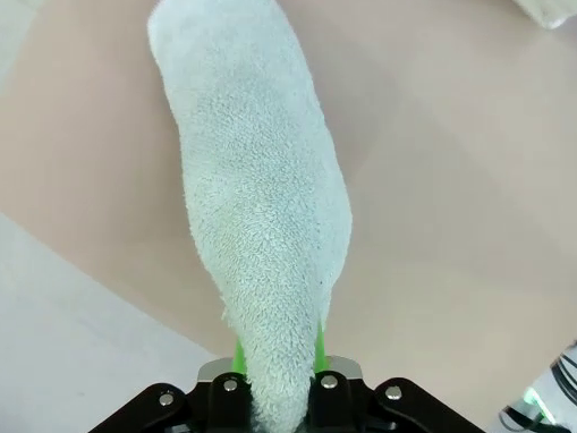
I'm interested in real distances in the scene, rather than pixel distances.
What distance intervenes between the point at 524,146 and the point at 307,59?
185mm

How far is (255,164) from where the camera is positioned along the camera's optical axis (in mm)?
146

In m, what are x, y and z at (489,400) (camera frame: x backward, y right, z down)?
(-0.387, 0.225, 0.202)

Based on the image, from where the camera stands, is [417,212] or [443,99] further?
[417,212]

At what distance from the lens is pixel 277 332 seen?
0.12 meters

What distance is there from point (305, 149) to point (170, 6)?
14.2cm

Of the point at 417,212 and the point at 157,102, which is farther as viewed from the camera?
the point at 417,212

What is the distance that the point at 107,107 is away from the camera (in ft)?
0.90

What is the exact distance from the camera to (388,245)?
1.042 ft

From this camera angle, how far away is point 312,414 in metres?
0.10

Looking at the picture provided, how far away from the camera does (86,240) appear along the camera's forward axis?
31.0 centimetres

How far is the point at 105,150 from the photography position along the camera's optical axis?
0.935 feet

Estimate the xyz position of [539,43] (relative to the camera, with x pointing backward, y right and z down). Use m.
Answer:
(-0.261, 0.198, -0.136)

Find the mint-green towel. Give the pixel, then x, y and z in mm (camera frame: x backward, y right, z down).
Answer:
[260, 200], at (-138, -10, -6)

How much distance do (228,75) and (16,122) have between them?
0.725ft

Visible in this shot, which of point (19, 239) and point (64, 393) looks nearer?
point (19, 239)

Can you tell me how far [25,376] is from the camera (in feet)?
4.77

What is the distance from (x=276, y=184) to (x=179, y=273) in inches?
8.11
